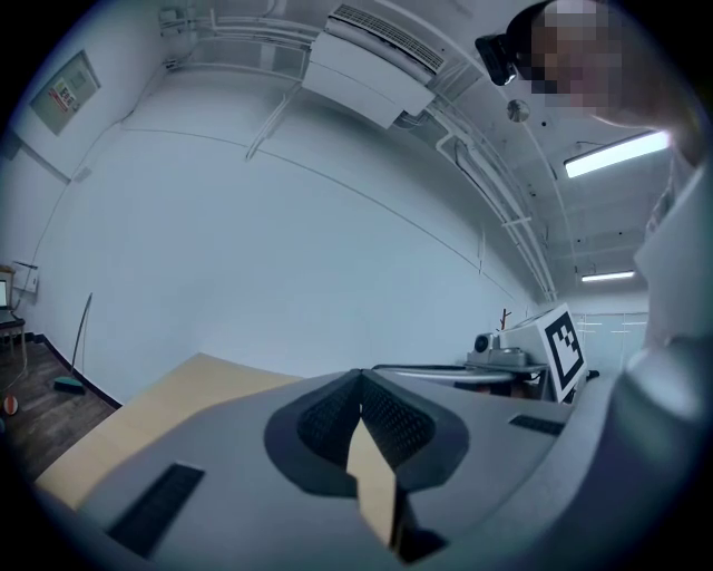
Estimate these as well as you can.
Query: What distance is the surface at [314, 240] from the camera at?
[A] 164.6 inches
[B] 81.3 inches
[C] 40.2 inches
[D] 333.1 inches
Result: C
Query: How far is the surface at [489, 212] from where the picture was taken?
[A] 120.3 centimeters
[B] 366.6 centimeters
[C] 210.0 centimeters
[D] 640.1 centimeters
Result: C
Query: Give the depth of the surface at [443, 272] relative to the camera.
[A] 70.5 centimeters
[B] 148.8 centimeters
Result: B
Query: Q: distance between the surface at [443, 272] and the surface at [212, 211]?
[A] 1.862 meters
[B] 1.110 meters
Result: A
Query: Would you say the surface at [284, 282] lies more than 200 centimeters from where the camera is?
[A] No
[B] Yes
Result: A
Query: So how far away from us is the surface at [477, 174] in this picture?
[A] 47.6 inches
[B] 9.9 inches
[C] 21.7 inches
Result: A
